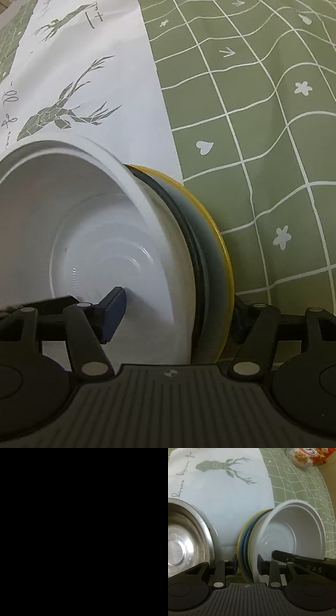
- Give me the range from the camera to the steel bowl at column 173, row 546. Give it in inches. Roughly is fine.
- 5 in
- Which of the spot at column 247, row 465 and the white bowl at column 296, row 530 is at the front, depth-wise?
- the white bowl at column 296, row 530
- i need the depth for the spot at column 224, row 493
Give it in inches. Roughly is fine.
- 8 in
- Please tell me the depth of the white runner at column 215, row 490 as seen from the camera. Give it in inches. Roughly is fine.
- 7 in
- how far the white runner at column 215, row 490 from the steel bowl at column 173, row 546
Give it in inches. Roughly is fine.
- 6 in
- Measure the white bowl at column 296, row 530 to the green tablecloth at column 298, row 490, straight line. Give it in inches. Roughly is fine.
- 8 in
